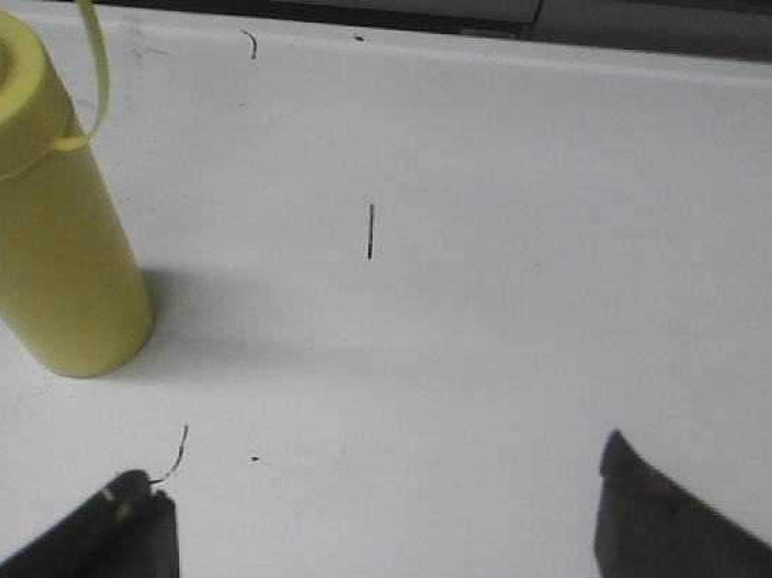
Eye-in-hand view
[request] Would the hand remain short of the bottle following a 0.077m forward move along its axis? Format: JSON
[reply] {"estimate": true}
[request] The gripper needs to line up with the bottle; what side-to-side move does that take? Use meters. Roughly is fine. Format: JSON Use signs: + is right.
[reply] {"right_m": -0.12}
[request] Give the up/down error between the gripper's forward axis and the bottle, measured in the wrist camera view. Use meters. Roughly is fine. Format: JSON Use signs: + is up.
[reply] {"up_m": 0.03}
